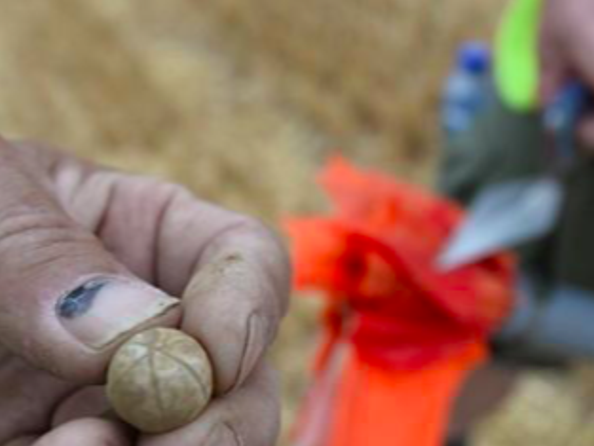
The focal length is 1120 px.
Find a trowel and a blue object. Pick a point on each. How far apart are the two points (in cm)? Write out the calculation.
Trowel: pixel (558, 120), depth ~ 90.8 cm
Blue object: pixel (465, 88), depth ~ 115.4 cm
Difference across the image ~ 8.6 cm
Depth difference = 115.4 - 90.8 = 24.6 cm
Total distance = sqrt(difference across the image**2 + depth difference**2) = sqrt(8.6**2 + 24.6**2) = 26.1 cm
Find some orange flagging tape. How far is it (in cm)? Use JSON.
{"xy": [386, 338], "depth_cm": 86.2}
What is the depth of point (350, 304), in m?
0.87
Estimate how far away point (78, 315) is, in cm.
56.0
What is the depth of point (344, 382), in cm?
89.6
